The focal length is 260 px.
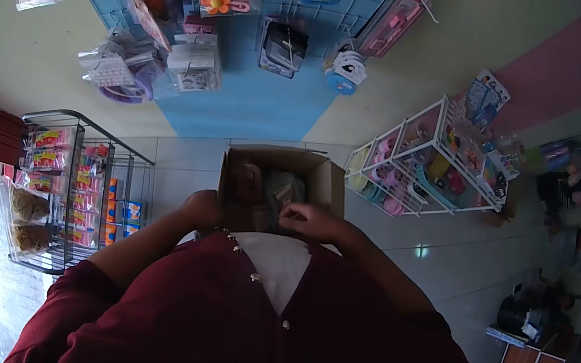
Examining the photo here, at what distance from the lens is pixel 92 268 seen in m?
0.270

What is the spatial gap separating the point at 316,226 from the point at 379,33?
38.5cm

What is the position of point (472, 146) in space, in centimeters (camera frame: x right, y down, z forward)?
(63.6, -12.6, 73.8)

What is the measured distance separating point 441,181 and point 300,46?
81.6cm

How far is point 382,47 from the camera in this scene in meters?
0.461

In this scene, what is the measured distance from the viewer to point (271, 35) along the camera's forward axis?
0.469 meters

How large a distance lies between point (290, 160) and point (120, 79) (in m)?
0.414

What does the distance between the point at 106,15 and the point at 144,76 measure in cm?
18.3

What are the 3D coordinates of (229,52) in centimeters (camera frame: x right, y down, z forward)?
(-14.5, -33.4, 59.9)

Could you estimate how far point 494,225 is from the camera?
1.533m

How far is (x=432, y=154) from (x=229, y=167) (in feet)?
2.431

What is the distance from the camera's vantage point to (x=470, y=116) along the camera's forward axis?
2.225 ft

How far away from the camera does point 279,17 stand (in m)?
0.465

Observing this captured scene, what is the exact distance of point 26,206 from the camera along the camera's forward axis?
1.337ft

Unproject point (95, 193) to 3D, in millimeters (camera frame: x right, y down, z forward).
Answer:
(-652, 36, 700)

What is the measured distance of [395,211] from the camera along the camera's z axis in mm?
1348

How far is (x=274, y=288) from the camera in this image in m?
0.228
